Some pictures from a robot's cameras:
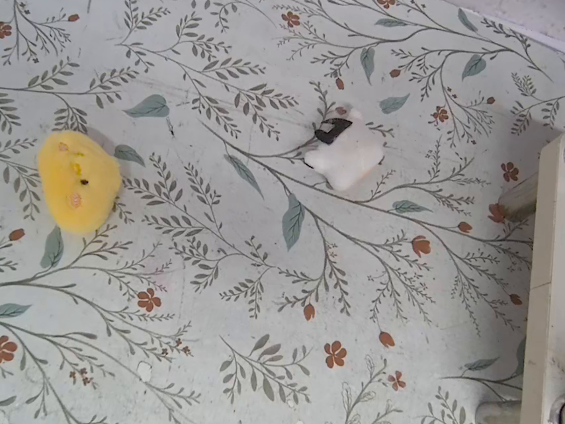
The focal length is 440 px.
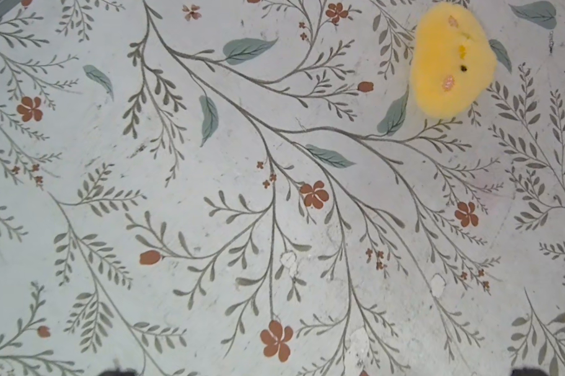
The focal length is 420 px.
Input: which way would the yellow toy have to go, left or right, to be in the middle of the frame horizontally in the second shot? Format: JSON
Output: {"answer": "left"}
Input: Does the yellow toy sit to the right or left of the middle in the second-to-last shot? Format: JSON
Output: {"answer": "left"}
